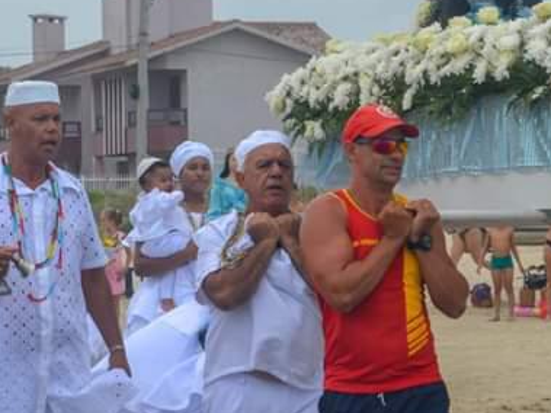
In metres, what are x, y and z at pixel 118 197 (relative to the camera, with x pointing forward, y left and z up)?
(56.20, 4.46, 0.27)

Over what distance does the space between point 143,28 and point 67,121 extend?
2211 cm

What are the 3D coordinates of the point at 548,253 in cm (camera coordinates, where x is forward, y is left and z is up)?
(2777, -386, -67)

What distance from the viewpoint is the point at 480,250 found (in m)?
30.7

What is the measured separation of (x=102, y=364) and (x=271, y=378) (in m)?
2.98

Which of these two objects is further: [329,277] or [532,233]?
[532,233]

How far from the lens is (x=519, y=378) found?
19493mm

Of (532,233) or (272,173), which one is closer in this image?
(272,173)

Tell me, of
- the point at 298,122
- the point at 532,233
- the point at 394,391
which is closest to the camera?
the point at 394,391

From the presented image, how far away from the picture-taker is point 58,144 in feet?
26.6

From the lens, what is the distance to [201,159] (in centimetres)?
1279

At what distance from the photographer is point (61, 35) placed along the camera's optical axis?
7781 cm

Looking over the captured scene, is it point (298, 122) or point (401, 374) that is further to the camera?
point (298, 122)

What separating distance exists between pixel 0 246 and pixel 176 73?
55.4 metres

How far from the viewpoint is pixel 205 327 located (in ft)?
37.2

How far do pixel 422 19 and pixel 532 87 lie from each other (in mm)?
2961

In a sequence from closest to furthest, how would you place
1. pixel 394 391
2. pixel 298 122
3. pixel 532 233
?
pixel 394 391 → pixel 298 122 → pixel 532 233

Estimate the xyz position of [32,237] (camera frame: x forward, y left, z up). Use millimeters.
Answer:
(7972, 976, -125)

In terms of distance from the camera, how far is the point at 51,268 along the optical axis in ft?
26.1

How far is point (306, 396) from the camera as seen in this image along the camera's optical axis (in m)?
7.70

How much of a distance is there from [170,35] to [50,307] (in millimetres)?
57185

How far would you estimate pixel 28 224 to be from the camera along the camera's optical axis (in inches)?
314

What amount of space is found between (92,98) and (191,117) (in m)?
7.15
